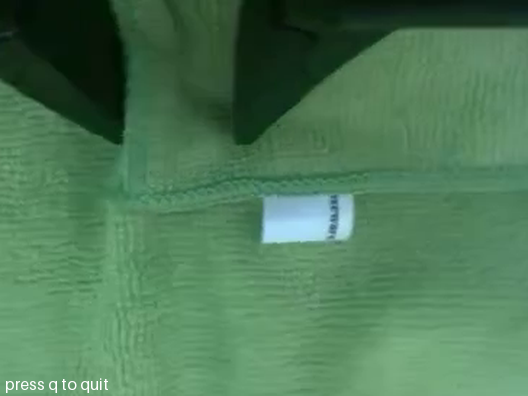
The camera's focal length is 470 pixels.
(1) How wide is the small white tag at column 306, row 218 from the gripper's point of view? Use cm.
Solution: 1.1
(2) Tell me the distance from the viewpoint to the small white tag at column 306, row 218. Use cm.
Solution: 10.7
